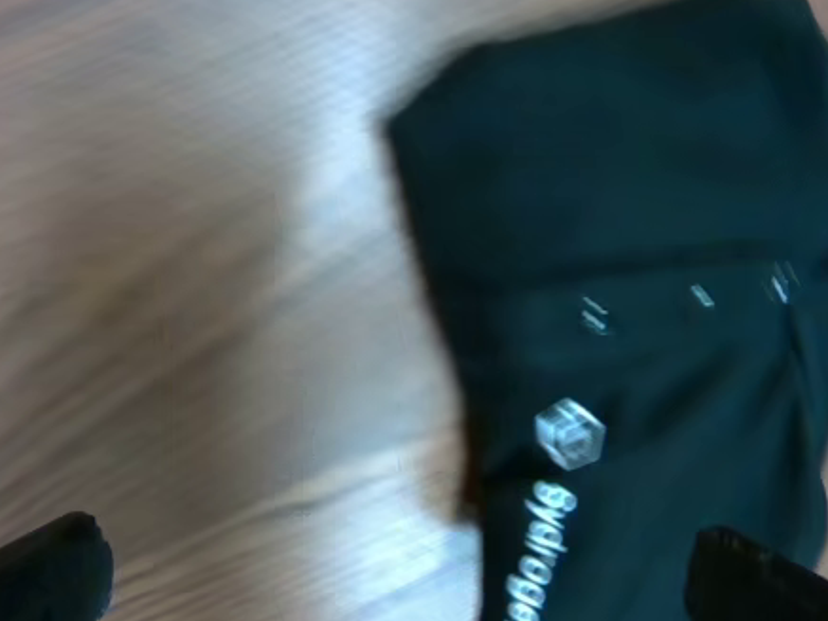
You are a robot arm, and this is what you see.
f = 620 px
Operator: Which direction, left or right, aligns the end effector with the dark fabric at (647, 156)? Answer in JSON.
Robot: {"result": "right"}
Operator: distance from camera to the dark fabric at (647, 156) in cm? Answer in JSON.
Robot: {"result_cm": 25.0}
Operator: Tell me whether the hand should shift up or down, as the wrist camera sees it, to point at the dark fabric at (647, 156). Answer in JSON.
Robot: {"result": "up"}
